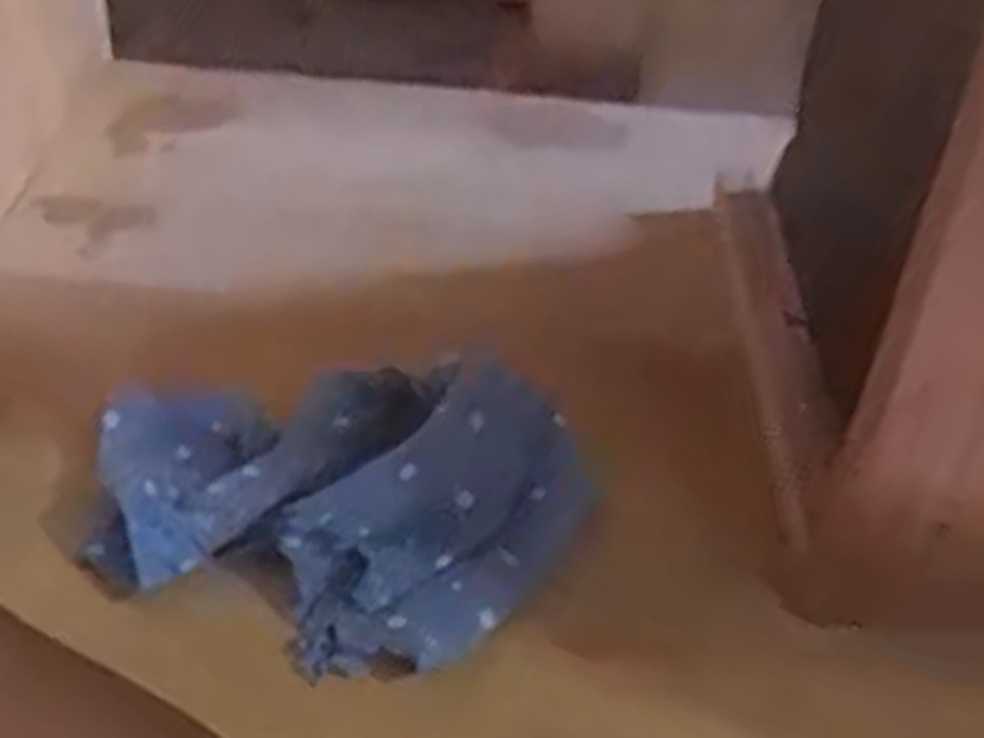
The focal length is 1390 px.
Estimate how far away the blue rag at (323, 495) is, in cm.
52.7
